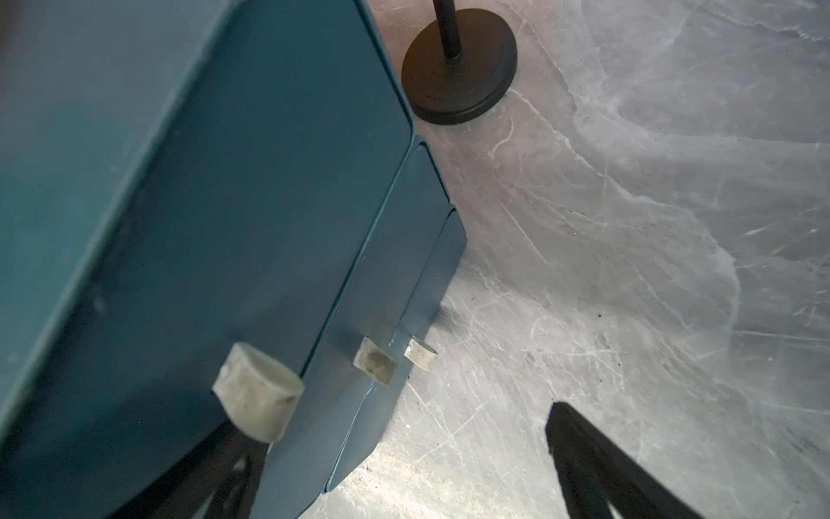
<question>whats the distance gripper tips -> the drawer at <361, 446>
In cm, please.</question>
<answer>14.0 centimeters</answer>
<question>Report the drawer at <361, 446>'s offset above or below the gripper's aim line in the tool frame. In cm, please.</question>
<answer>11.9 centimeters down</answer>
